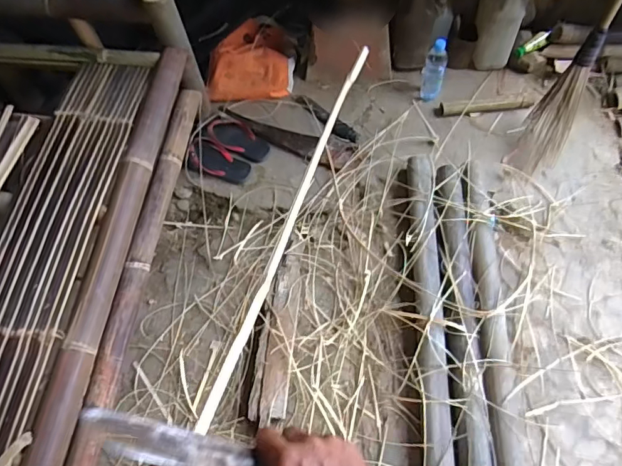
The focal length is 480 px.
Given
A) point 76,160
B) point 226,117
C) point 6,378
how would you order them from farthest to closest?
point 226,117
point 76,160
point 6,378

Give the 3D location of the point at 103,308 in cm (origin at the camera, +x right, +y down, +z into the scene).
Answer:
(-44.5, 16.3, 106.5)

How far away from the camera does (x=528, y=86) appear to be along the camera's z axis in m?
1.50

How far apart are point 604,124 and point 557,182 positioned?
0.872 feet

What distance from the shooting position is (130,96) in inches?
48.98

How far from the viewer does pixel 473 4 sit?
1.47 meters

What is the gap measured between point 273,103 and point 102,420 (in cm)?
127.0

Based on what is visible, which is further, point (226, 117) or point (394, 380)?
point (226, 117)

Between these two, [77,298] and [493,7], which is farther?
[493,7]

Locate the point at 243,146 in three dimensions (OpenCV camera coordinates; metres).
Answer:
(-0.205, -0.264, 1.486)

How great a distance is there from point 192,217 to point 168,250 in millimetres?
123

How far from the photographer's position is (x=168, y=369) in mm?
1293

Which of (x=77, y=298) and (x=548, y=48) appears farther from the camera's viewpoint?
(x=548, y=48)

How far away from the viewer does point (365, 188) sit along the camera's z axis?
143.6 centimetres

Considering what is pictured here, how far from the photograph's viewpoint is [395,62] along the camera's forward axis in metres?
1.53

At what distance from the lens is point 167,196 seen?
1317mm

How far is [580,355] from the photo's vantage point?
1.18 meters

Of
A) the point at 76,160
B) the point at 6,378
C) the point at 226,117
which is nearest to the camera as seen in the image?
the point at 6,378

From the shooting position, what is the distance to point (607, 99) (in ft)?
4.80

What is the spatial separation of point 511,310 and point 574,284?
8.44 inches

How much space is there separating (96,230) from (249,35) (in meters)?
0.78

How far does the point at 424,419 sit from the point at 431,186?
2.032ft

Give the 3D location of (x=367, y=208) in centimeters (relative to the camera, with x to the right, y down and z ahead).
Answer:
(16.5, -7.2, 139.4)
